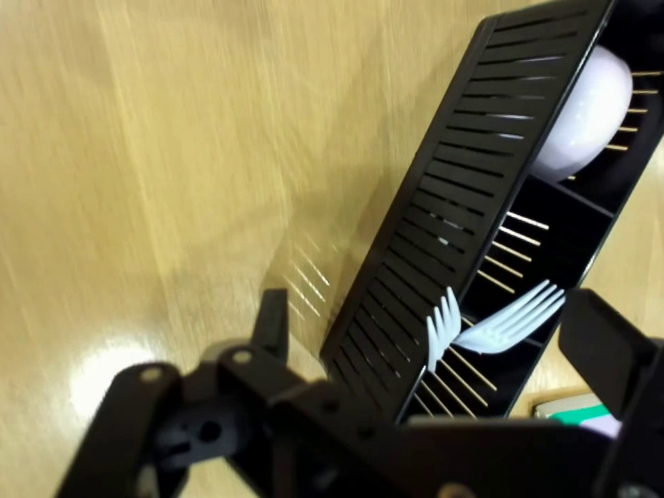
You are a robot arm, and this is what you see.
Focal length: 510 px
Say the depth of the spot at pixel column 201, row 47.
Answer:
Estimated at 267 millimetres.
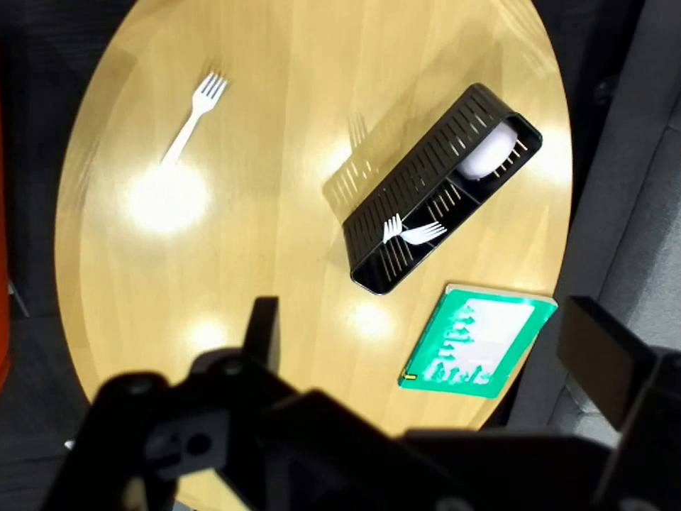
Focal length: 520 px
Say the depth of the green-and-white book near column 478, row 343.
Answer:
Estimated at 893 millimetres.
